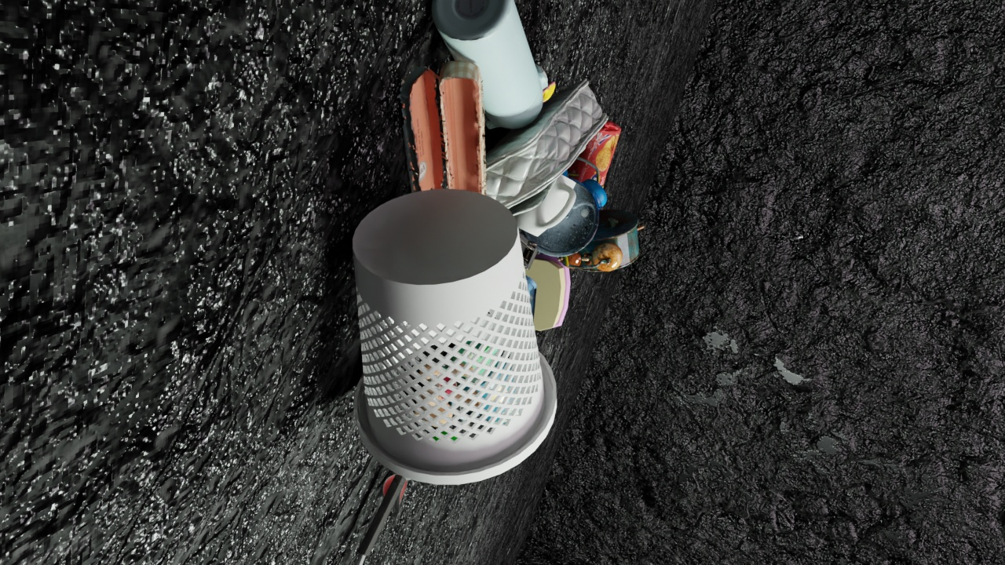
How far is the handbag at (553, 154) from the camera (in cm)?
80.7
